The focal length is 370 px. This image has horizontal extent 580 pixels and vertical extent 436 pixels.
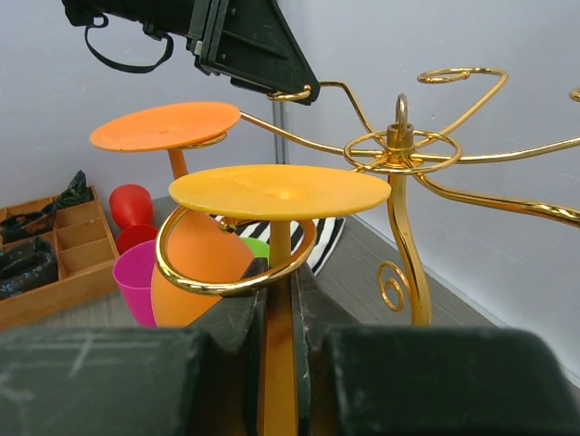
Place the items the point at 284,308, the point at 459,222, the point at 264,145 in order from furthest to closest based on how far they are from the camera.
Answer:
the point at 264,145 → the point at 459,222 → the point at 284,308

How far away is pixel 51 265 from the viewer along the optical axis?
0.545m

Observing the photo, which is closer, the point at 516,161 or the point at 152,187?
the point at 516,161

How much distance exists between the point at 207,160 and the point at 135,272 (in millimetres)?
569

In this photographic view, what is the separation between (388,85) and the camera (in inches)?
23.42

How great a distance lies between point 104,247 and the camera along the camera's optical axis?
631 mm

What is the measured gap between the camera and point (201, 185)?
0.417 feet

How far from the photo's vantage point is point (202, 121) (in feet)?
0.605

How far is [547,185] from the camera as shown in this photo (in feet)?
1.355

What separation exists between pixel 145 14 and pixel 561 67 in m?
0.397

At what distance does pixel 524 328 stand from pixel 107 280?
0.610 metres

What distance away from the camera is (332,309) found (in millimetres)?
90

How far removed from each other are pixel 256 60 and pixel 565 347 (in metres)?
0.485

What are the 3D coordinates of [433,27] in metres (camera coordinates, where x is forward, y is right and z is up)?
(0.493, 0.194, 0.258)

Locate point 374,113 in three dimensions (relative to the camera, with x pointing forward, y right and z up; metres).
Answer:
(0.643, 0.149, 0.183)

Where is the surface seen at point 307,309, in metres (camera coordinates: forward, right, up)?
(0.089, 0.004, -0.022)

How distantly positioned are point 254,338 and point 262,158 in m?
0.945

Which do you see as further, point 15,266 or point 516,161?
point 15,266

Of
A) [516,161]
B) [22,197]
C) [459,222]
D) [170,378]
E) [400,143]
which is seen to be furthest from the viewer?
[22,197]

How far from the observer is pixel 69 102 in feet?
2.413

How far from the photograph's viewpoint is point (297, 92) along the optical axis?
26.5 cm

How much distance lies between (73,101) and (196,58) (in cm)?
63.2

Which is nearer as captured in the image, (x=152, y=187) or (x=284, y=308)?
(x=284, y=308)
